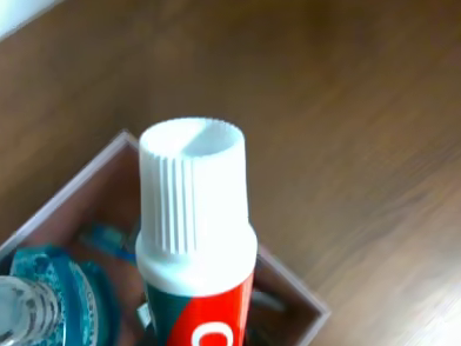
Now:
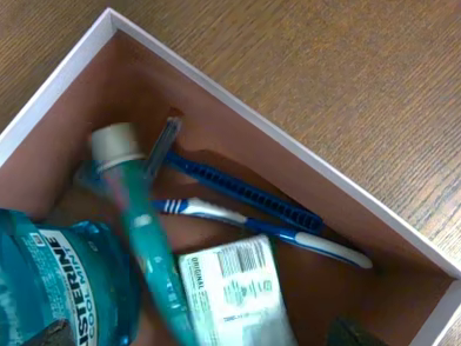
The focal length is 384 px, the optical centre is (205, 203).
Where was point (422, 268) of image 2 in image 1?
[305, 304]
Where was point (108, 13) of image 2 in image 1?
[123, 136]
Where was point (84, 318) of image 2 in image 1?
[92, 320]
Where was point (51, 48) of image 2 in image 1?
[71, 139]
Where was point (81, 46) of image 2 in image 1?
[105, 153]
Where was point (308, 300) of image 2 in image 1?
hidden
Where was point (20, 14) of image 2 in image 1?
[51, 114]
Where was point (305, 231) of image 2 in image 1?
hidden
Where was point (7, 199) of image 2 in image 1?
[39, 244]
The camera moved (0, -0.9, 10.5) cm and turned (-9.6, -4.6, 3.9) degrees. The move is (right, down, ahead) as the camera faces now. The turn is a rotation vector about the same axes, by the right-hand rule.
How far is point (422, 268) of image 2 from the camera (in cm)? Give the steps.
Match in image 1: (305, 304)
Lens distortion: small
With the camera's turn undone = (305, 304) rotated by (9.6, 4.6, -3.9) degrees = (340, 231)
Parallax in x = 340 - 422 = -82 px
Pixels from centre = 340 - 205 = 135 px
Depth = (focal length * move right - pixels from centre * move ahead) / parallax = (384 * 0 - 135 * 10.5) / (-82) = (0 - 1417.5) / (-82) = -1417.5 / (-82) = 17.3 cm
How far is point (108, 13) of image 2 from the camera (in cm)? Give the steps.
Match in image 1: (123, 136)
Lens distortion: small
With the camera's turn undone = (123, 136) rotated by (9.6, 4.6, -3.9) degrees = (145, 74)
Parallax in y = 74 - 13 = 61 px
Pixels from centre = 74 - 203 = -129 px
Depth = (focal length * move down - pixels from centre * move ahead) / parallax = (384 * (-0.9) - (-129) * 10.5) / 61 = (-345.6 - (-1354.5)) / 61 = 1008.9 / 61 = 16.5 cm
